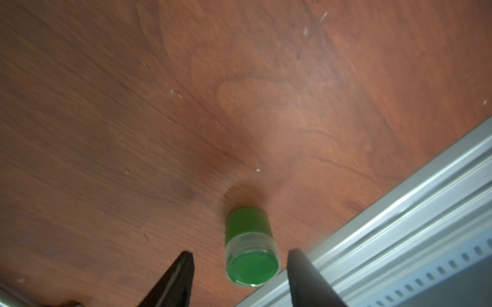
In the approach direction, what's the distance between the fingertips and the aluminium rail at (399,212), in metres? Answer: The aluminium rail at (399,212) is 0.043 metres ahead.
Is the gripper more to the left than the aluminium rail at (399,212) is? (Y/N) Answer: Y
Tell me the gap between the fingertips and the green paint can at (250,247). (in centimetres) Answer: Estimated at 0.7 centimetres.
